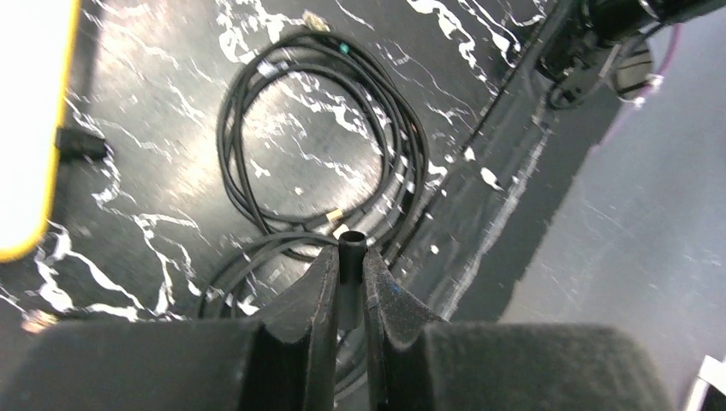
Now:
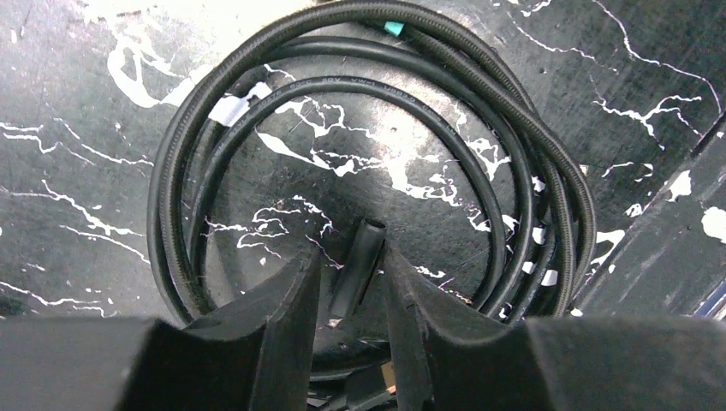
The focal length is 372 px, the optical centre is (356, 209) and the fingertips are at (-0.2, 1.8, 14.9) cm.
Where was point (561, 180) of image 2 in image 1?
[412, 129]
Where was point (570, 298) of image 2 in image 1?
[423, 201]
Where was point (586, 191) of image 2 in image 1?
[426, 135]
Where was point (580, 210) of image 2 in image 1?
[423, 146]
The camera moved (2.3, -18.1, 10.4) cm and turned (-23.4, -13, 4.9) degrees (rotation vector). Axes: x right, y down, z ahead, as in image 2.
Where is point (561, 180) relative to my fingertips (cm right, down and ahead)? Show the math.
In image 1: (412, 129)
Lens distortion: small
Without the rotation = (412, 129) rotated by (23.4, 13, -4.9) degrees = (510, -81)
Disparity in y = -81 - 180 = -261 px
Pixels from centre = -81 - 209 = -290 px
Depth = (focal length · move down - pixels from centre · move ahead) / disparity = (372 · (-18.1) - (-290) · 10.4) / (-261) = (-6733.2 - (-3016)) / (-261) = -3717.2 / (-261) = 14.2 cm
Right of the camera = (x - centre x) · depth / focal length = (561 - 356) · 14.2 / 372 = 7.8 cm
Down from the camera = (y - centre y) · depth / focal length = (180 - 209) · 14.2 / 372 = -1.1 cm
From the fingertips = (right, down, depth) - fingertips = (7.8, -1.1, 14.2) - (-0.2, 1.8, 14.9) = (8.0, -2.9, -0.7) cm
Between the fingers? no
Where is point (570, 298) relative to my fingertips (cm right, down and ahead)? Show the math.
In image 1: (423, 201)
Lens distortion: small
Without the rotation = (423, 201) rotated by (23.4, 13, -4.9) degrees = (521, 19)
Disparity in y = 19 - 298 = -279 px
Pixels from centre = 19 - 209 = -190 px
Depth = (focal length · move down - pixels from centre · move ahead) / disparity = (372 · (-18.1) - (-190) · 10.4) / (-279) = (-6733.2 - (-1976)) / (-279) = -4757.2 / (-279) = 17.1 cm
Right of the camera = (x - centre x) · depth / focal length = (570 - 356) · 17.1 / 372 = 9.8 cm
Down from the camera = (y - centre y) · depth / focal length = (298 - 209) · 17.1 / 372 = 4.1 cm
From the fingertips = (right, down, depth) - fingertips = (9.8, 4.1, 17.1) - (-0.2, 1.8, 14.9) = (10.0, 2.3, 2.2) cm
Between the fingers? no
